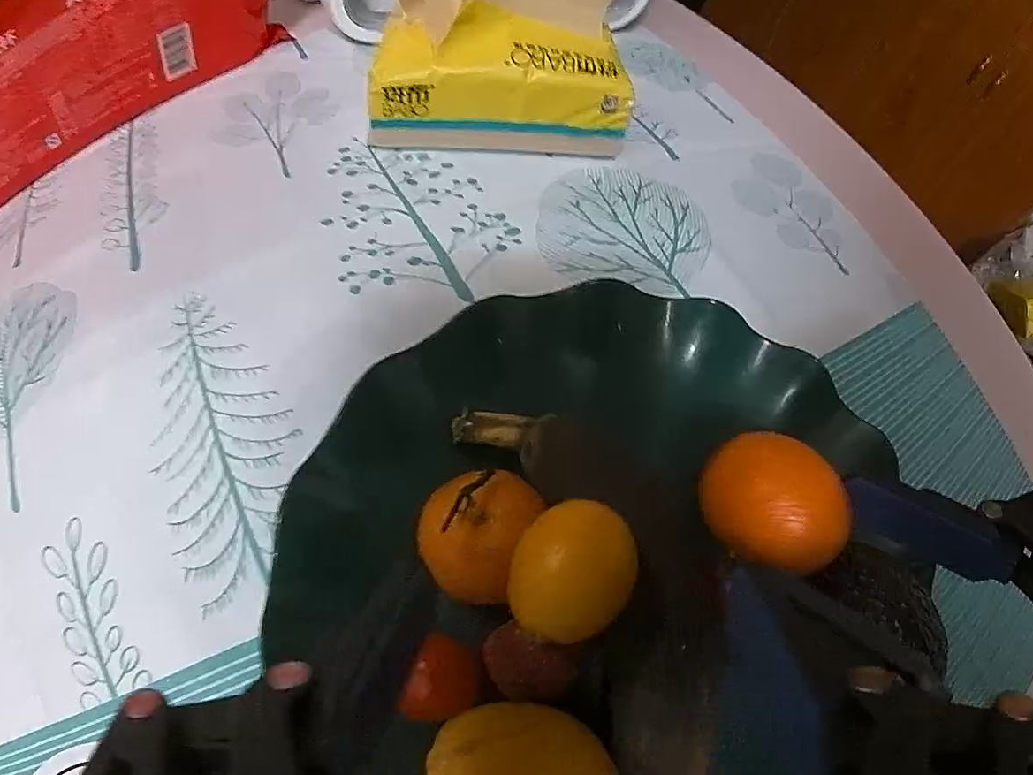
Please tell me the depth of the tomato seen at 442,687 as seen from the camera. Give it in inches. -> Its depth is about 5.1 in.
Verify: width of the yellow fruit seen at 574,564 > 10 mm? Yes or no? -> Yes
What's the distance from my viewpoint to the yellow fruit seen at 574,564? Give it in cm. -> The depth is 12.2 cm.
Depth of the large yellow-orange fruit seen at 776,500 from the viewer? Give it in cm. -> Roughly 13.5 cm.
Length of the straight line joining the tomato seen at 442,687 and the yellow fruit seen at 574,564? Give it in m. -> About 0.051 m.
